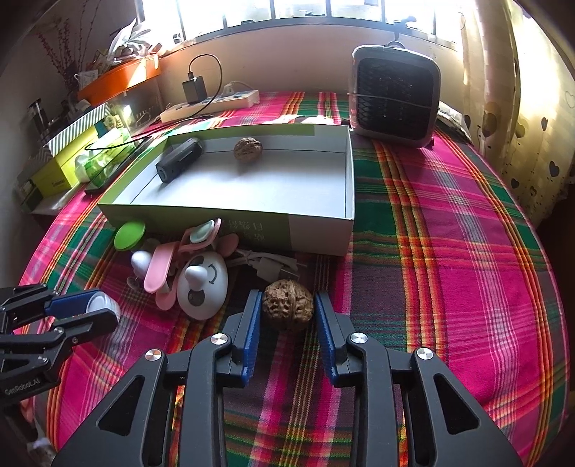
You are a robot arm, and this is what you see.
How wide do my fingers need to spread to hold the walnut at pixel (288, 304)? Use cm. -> about 2.6 centimetres
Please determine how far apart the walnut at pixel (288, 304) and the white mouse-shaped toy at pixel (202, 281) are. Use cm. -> about 5.1 centimetres
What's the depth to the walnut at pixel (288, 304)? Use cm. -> about 10.6 centimetres
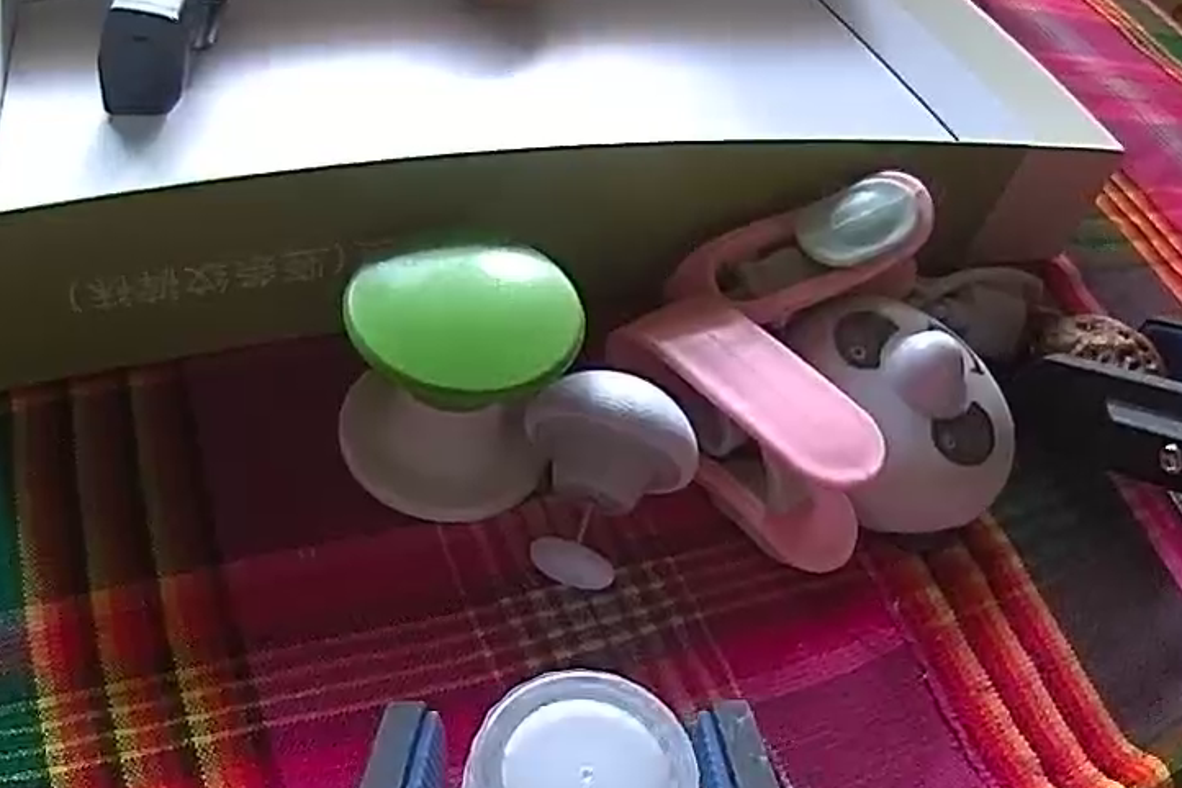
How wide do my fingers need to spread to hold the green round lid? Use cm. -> about 3.2 centimetres
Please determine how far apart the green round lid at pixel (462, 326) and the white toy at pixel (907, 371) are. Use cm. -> about 7.3 centimetres
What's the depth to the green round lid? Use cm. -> about 13.3 centimetres
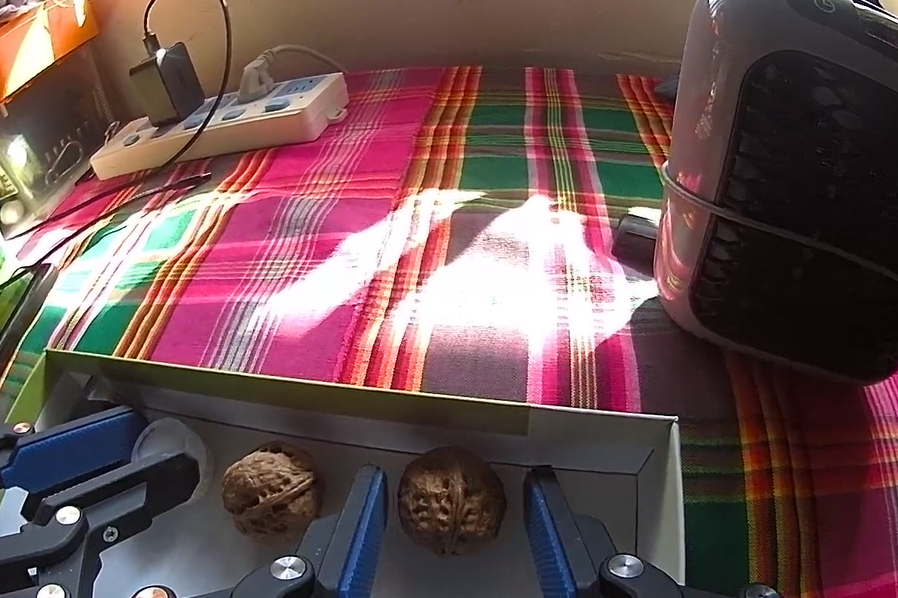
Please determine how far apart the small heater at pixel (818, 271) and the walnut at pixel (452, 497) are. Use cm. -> about 12.3 centimetres
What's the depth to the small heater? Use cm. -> about 10.4 centimetres
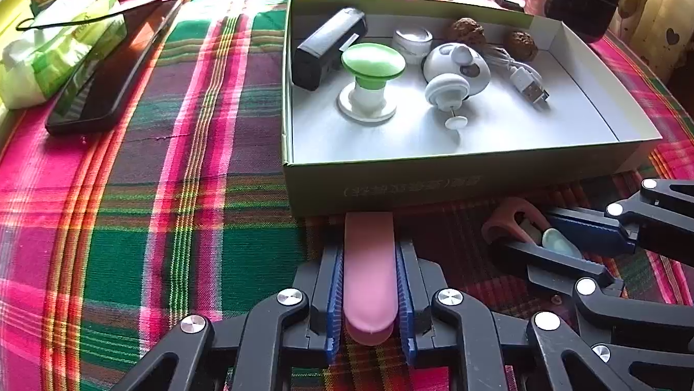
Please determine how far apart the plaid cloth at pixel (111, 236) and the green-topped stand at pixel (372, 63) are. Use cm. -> about 15.4 centimetres
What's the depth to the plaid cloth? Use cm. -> about 11.1 centimetres
